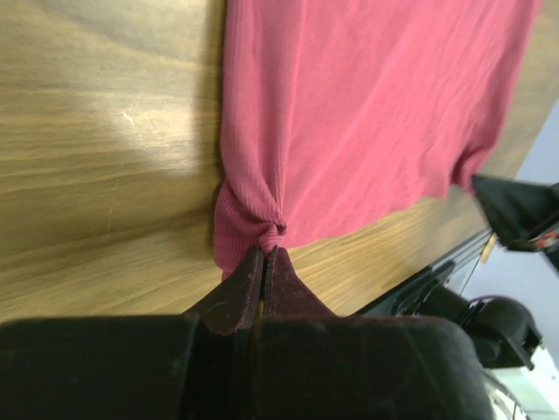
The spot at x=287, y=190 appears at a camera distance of 19.0 cm.
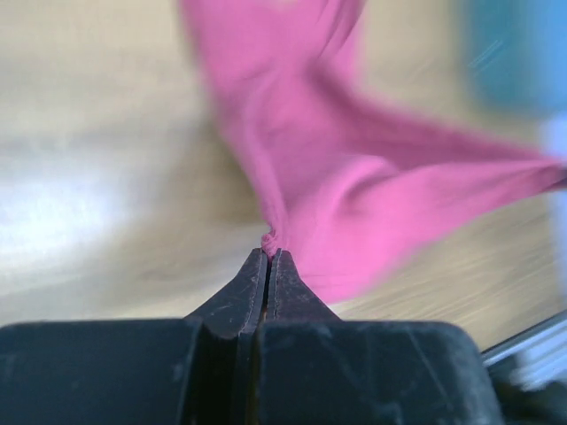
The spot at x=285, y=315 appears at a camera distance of 7.8 cm.
